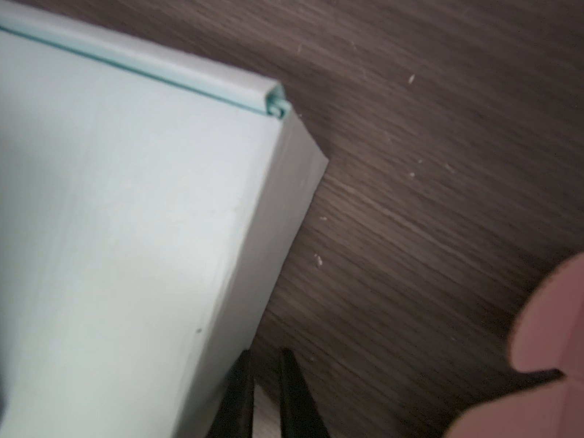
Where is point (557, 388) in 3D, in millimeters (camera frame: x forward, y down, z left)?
(89, 51, -85)

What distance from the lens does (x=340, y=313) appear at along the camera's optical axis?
9.6 cm

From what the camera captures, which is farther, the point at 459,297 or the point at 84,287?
the point at 459,297

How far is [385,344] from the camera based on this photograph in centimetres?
9.4

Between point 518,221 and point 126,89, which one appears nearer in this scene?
point 126,89

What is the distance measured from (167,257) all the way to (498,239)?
107 millimetres

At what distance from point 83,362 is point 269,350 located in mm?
62

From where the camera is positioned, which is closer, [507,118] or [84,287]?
[84,287]

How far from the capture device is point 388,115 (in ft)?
0.311

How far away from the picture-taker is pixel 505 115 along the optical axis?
0.092m

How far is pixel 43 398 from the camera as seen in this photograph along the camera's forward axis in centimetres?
6.7

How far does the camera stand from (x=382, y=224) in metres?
0.095

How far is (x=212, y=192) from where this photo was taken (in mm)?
61

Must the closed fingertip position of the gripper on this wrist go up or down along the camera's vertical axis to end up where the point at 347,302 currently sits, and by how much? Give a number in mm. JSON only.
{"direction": "up", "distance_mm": 22}

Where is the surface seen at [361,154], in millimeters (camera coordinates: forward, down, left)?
(95, -23, -25)

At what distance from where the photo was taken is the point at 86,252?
0.213 ft

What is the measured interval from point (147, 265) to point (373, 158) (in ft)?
0.272

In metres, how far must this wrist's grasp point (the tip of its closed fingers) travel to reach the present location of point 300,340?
0.016

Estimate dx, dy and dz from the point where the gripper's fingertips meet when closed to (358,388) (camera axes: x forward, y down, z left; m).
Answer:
(0.002, 0.009, -0.036)

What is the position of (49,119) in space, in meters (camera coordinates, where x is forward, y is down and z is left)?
(0.065, -0.027, 0.071)

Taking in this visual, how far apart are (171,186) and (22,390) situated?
78 millimetres

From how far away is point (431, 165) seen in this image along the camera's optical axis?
9.3 centimetres

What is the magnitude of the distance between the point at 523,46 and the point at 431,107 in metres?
0.032

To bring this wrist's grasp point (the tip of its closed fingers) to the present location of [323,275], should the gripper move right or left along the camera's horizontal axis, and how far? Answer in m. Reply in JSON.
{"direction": "right", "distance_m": 0.023}

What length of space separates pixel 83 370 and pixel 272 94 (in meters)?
0.090
